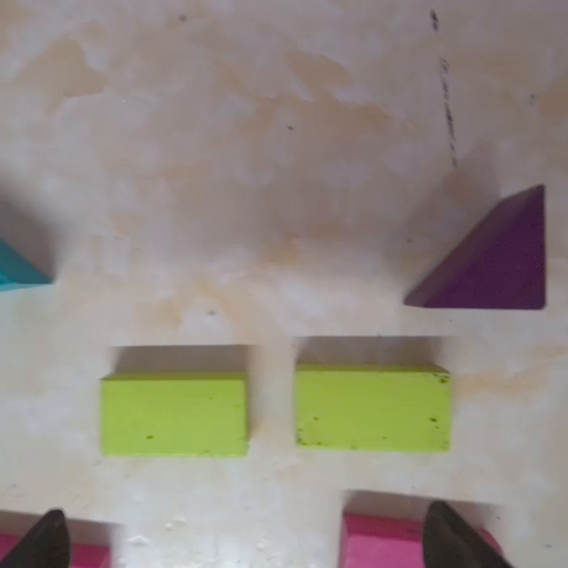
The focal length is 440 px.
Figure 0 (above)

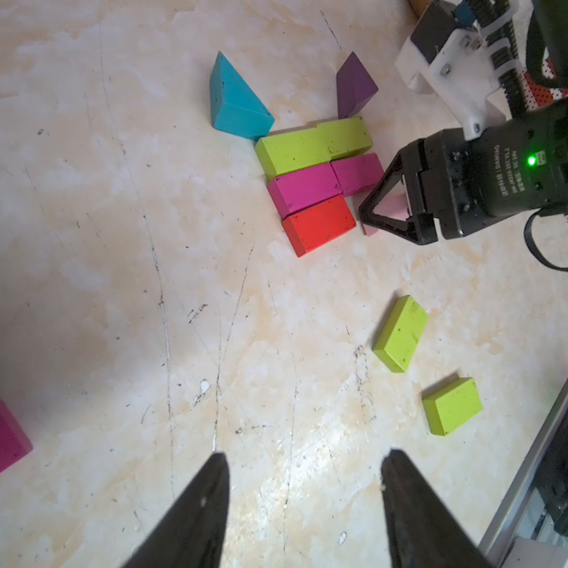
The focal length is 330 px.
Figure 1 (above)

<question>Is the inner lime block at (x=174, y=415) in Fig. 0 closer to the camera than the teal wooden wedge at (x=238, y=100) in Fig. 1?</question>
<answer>yes</answer>
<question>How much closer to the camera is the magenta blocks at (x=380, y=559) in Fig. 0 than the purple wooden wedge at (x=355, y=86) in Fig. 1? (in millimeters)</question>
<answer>134 mm</answer>
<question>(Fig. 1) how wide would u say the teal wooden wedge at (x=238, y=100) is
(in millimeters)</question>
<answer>35 mm</answer>
